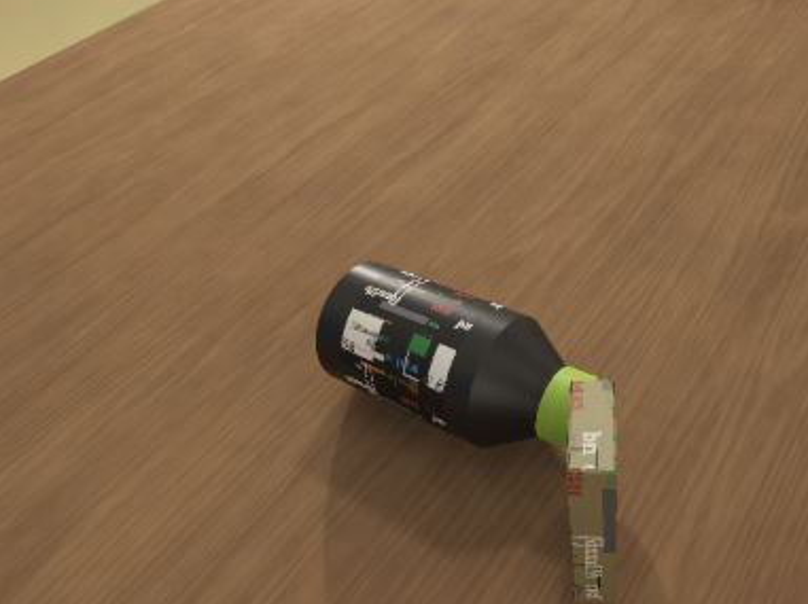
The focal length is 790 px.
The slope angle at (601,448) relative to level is 0°.
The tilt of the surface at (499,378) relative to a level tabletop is 48°.
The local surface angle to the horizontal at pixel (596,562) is 90°.
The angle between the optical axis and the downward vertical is 51°.
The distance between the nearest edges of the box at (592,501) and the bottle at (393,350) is 1 cm.
